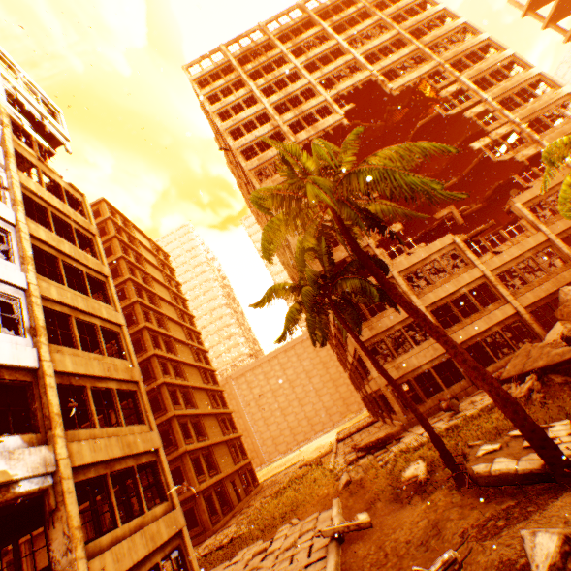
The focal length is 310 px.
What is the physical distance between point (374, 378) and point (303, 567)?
1181cm

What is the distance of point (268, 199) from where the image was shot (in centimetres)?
1136

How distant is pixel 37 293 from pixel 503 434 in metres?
16.6

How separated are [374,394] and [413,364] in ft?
18.4

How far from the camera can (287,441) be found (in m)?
60.3

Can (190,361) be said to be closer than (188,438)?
No

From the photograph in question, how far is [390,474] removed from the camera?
44.0ft

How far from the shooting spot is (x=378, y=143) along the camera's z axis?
3427cm

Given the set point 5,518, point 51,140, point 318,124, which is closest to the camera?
point 5,518

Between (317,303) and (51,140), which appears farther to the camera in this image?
(51,140)

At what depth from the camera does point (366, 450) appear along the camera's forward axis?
19185 millimetres

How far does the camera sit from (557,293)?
20203mm

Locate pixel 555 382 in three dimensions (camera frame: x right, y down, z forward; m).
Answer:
(10.62, 3.83, 12.42)

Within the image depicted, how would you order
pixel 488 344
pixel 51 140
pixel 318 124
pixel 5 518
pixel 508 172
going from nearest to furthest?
pixel 5 518 < pixel 51 140 < pixel 488 344 < pixel 318 124 < pixel 508 172

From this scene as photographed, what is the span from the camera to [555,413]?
1092cm

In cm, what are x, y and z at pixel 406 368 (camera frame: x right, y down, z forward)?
(770, 534, 1992)

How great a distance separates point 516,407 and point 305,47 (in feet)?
130

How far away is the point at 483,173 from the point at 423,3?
19.1 m

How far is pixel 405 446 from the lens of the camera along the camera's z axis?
48.5ft

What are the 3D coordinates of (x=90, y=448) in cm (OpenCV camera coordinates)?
(-605, 505, 937)

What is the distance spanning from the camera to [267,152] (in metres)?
28.6

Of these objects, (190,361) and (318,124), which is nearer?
(318,124)

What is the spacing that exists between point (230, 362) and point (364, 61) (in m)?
66.0
